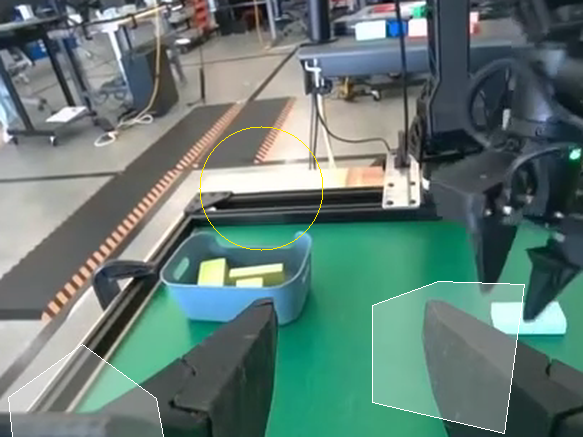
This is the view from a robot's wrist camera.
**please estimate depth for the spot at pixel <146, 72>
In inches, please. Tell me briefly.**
Close to 165 inches.

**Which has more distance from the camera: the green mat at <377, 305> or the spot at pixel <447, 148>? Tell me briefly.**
The spot at pixel <447, 148> is the farther one.

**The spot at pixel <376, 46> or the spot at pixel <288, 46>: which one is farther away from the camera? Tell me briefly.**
It would be the spot at pixel <288, 46>.

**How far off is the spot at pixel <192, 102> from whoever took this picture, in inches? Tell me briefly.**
I'd say 173 inches.

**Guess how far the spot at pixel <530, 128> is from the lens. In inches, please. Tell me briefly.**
About 12 inches from the camera.

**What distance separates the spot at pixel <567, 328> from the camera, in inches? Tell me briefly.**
The camera is 16 inches from the spot at pixel <567, 328>.

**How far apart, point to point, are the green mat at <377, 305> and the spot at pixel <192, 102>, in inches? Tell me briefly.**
Roughly 165 inches.

